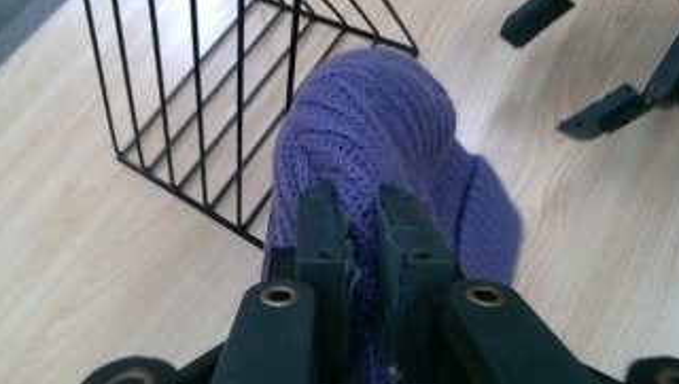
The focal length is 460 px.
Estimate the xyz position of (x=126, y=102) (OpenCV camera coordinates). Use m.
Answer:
(-0.177, -0.074, 0.371)

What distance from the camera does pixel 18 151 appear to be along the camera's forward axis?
1.189ft

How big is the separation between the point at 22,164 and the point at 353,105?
0.35 metres

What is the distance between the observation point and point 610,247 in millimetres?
281

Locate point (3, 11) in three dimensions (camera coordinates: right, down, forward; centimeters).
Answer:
(-103.4, -55.5, 133.9)

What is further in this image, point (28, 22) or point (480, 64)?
point (28, 22)

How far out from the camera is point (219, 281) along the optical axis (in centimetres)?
29.6

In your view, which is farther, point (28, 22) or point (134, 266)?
point (28, 22)

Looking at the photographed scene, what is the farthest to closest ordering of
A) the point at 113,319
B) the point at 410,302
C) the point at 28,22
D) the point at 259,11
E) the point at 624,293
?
1. the point at 28,22
2. the point at 259,11
3. the point at 113,319
4. the point at 624,293
5. the point at 410,302

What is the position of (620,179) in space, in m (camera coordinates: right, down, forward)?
(0.174, -0.008, 0.298)

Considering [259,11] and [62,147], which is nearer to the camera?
[62,147]

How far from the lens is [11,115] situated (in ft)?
1.25

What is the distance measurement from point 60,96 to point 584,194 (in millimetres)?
414

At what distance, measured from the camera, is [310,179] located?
0.11 metres

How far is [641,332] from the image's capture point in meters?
0.26

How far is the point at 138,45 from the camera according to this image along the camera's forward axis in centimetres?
40.0

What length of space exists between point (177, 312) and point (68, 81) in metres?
0.24

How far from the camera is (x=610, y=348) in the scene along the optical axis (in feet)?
0.84

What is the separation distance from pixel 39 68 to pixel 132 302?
0.26 metres

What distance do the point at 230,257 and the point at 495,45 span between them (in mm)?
250

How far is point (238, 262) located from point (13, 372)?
164mm

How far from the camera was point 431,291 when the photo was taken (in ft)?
0.26

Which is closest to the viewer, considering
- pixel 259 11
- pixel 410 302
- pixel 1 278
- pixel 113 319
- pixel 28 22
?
pixel 410 302
